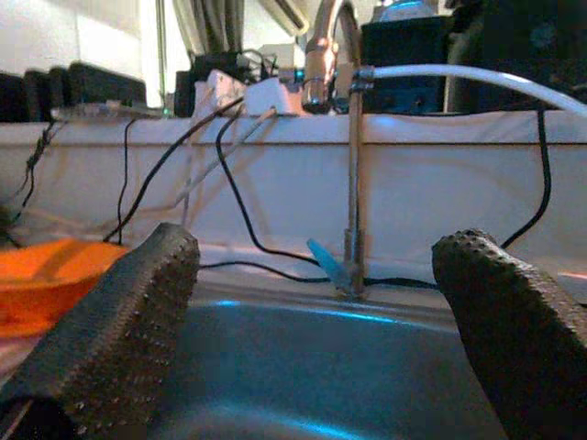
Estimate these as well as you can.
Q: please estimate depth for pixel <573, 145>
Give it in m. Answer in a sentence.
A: I'd estimate 0.402 m.
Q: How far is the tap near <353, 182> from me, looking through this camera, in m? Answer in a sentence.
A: It's 0.447 m away.
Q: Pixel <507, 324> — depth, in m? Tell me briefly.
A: Approximately 0.072 m.
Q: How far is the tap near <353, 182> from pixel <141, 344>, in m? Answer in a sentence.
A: The distance is about 0.400 m.
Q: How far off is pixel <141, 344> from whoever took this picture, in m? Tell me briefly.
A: 0.064 m, roughly.
